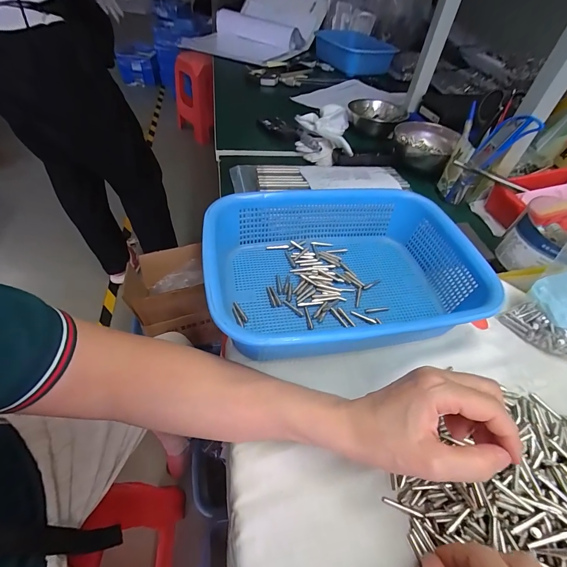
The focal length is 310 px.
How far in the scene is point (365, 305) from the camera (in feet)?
1.20

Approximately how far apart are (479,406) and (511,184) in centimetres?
42.9

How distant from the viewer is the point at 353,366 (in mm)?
318

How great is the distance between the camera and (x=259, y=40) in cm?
114.6

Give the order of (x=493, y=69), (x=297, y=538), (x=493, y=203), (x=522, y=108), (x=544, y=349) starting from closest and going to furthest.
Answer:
(x=297, y=538) → (x=544, y=349) → (x=522, y=108) → (x=493, y=203) → (x=493, y=69)

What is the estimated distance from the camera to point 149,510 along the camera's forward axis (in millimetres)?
655

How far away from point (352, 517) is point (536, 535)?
0.12 meters

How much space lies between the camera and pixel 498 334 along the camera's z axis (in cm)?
35.4

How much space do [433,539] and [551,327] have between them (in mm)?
256

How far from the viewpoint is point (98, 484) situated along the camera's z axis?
1.442ft

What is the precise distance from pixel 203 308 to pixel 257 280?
437mm

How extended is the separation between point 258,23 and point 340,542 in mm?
1456

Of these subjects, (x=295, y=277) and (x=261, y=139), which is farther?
(x=261, y=139)

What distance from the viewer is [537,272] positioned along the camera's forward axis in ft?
1.19

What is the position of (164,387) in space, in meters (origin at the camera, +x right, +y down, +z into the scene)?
(-0.093, 0.081, 0.243)

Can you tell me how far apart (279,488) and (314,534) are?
1.49 inches

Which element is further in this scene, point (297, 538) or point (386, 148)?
point (386, 148)

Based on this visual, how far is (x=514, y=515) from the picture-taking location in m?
0.22

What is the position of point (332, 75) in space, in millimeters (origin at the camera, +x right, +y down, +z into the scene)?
(153, -653, 973)

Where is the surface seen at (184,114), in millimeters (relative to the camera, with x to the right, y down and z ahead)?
(-745, -1277, 2339)

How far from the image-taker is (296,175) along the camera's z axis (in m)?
0.51

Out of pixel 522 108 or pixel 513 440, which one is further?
pixel 522 108

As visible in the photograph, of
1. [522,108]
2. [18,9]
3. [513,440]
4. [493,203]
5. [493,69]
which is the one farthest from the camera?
[493,69]
